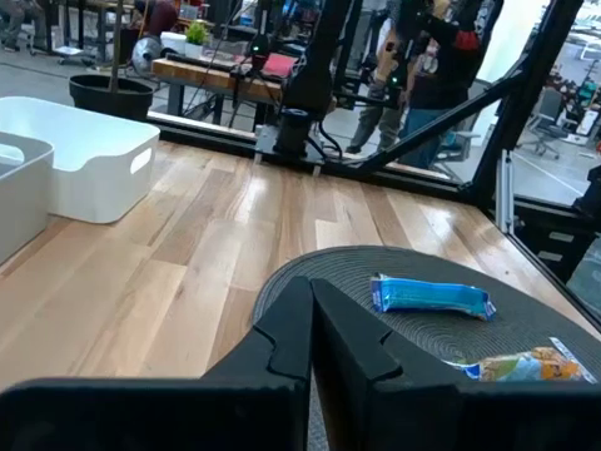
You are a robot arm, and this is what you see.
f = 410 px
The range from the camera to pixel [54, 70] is 146.6 in.
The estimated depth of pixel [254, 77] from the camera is 71.3 in.
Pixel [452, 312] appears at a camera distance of 16.7 in.
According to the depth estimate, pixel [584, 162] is 132.6 in from the camera.
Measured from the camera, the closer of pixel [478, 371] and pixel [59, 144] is pixel [478, 371].
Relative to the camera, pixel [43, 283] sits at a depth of 12.7 in.
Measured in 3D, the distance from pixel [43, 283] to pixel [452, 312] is 15.2 in.
